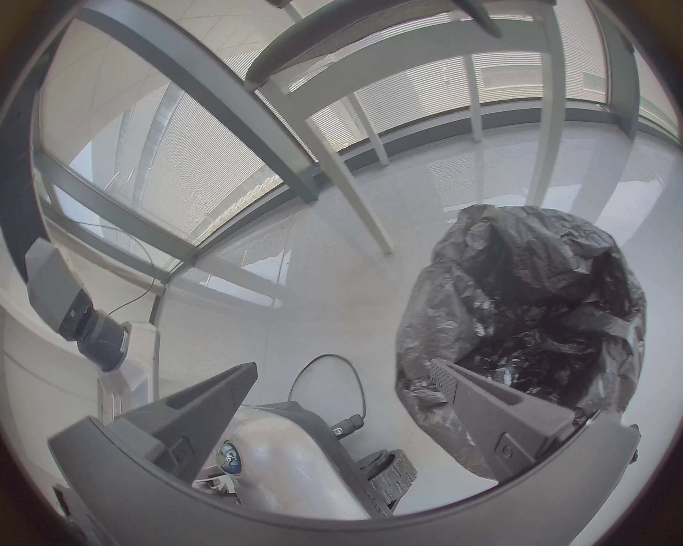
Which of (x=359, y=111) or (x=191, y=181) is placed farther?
(x=191, y=181)

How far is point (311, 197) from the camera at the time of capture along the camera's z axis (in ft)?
2.372

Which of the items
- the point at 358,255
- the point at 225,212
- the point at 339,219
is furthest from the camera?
the point at 225,212

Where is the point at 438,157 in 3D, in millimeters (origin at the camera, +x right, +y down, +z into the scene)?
(317, -376, 495)

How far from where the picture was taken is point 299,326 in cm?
52.5

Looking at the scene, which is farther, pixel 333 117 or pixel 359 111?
pixel 333 117

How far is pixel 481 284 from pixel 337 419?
41.3 cm

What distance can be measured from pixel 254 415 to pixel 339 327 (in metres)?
0.281

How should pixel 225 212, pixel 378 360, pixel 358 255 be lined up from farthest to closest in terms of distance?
pixel 225 212, pixel 358 255, pixel 378 360

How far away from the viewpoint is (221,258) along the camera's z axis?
1.065 metres

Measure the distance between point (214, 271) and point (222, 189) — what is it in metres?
0.513

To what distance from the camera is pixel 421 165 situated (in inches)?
20.39

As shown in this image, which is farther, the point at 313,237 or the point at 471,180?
the point at 313,237

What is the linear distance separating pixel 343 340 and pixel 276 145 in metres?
0.654

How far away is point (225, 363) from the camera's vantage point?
25.50 inches

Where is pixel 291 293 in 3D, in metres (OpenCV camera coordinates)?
(-0.161, 0.064, 0.595)

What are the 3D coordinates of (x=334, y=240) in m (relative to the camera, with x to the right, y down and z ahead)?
(-0.019, -0.108, 0.586)

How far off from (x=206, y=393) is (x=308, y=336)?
46.4 cm

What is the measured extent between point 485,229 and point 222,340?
942 millimetres

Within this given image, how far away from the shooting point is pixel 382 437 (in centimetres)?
29.7

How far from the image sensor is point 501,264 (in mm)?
144

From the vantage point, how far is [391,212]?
0.508 metres

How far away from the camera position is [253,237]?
35.95 inches
